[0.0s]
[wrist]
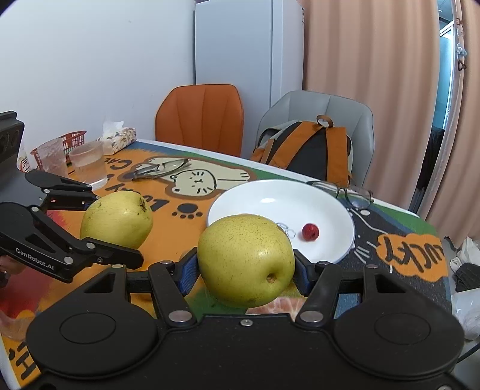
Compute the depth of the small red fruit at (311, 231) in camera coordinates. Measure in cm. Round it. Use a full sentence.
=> The estimated depth of the small red fruit at (311, 231) from the camera is 30 centimetres.
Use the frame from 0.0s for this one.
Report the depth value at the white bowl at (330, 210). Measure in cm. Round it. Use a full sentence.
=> Measured from the camera, the white bowl at (330, 210) is 33 centimetres away.
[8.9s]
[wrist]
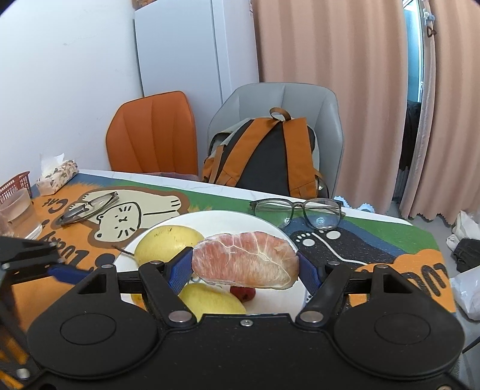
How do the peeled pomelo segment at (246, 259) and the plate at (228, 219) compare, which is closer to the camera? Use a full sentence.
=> Depth-wise, of the peeled pomelo segment at (246, 259) and the plate at (228, 219), the nearer is the peeled pomelo segment.
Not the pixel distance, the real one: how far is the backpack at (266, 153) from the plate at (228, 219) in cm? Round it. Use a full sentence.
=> Taking depth into account, the backpack at (266, 153) and the plate at (228, 219) are 37 centimetres apart.
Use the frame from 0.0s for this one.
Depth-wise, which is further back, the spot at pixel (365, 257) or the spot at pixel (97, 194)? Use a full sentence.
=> Between the spot at pixel (365, 257) and the spot at pixel (97, 194), the greater distance from the camera belongs to the spot at pixel (97, 194).
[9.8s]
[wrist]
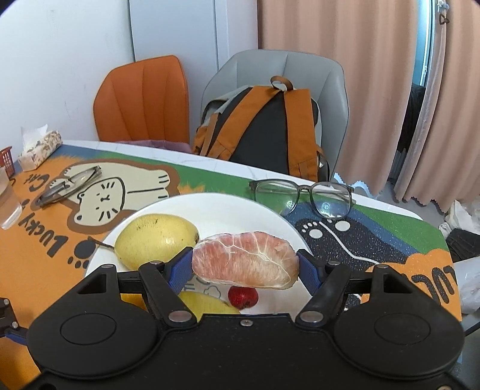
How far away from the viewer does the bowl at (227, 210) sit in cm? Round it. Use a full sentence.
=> Seen from the camera, the bowl at (227, 210) lies at a depth of 23 centimetres.
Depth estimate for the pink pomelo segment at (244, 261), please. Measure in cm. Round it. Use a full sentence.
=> The distance from the camera to the pink pomelo segment at (244, 261) comes out to 13 centimetres.
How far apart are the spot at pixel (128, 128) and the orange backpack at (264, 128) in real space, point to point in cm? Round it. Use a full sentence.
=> A straight line from the spot at pixel (128, 128) to the orange backpack at (264, 128) would be 73 centimetres long.
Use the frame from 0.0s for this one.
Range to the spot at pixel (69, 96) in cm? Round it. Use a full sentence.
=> From the look of it, the spot at pixel (69, 96) is 62 centimetres from the camera.
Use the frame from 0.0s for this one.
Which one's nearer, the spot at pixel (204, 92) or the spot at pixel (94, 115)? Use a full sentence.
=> When the spot at pixel (204, 92) and the spot at pixel (94, 115) are compared by distance to the camera, the closer is the spot at pixel (94, 115).
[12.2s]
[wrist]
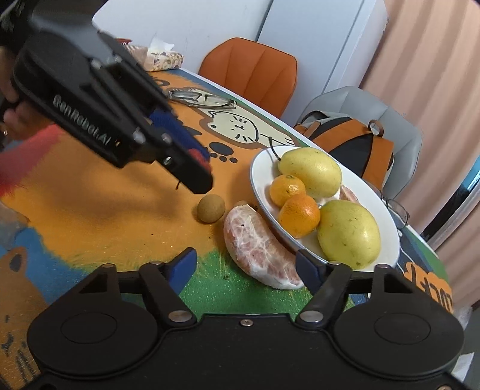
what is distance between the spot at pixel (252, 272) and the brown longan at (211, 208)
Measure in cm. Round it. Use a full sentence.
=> The straight-line distance between the spot at pixel (252, 272) and the brown longan at (211, 208) is 7 centimetres.
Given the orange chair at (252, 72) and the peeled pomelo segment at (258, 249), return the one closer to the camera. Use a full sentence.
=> Between the orange chair at (252, 72) and the peeled pomelo segment at (258, 249), the one that comes first in depth is the peeled pomelo segment.
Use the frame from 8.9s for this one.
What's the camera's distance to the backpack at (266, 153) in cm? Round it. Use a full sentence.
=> The z-distance from the camera to the backpack at (266, 153) is 61 centimetres.
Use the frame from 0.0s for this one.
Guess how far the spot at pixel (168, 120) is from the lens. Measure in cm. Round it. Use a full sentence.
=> The picture puts the spot at pixel (168, 120) at a depth of 109 centimetres.
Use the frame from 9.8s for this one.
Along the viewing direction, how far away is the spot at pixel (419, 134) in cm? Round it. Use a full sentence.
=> The distance between the lens and the spot at pixel (419, 134) is 101 centimetres.
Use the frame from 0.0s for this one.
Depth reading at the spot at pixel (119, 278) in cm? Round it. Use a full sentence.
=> In camera coordinates, the spot at pixel (119, 278) has a depth of 8 centimetres.
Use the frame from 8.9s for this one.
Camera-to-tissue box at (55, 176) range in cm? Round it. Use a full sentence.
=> The camera sees the tissue box at (55, 176) at a depth of 48 centimetres.
